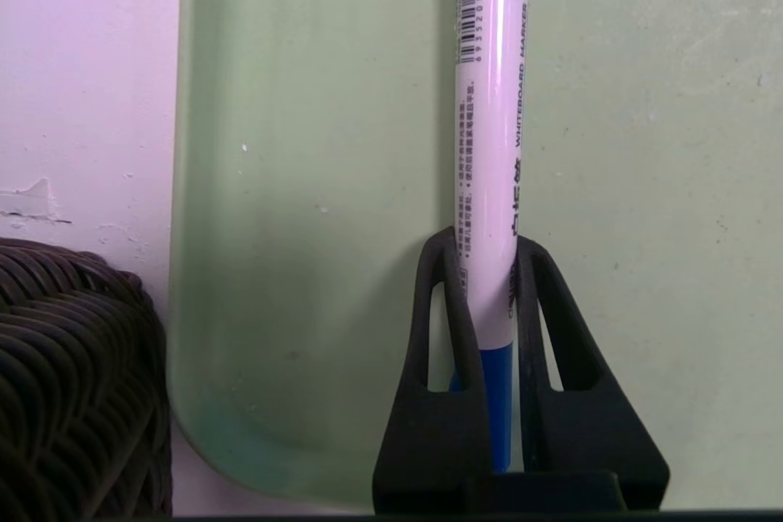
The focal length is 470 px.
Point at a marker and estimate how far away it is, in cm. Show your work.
Position in the image: (489, 182)
Endpoints: (455, 234), (517, 236)
Apparent span = √((517 − 455)² + (236 − 234)²) = 62 px
Actual span ≈ 1.4 cm
Distance = focal length × actual span ÷ apparent span = 470 × 1.4 ÷ 62 = 10.6 cm
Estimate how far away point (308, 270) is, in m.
0.128
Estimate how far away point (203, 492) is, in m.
0.149
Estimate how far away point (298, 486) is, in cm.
13.6
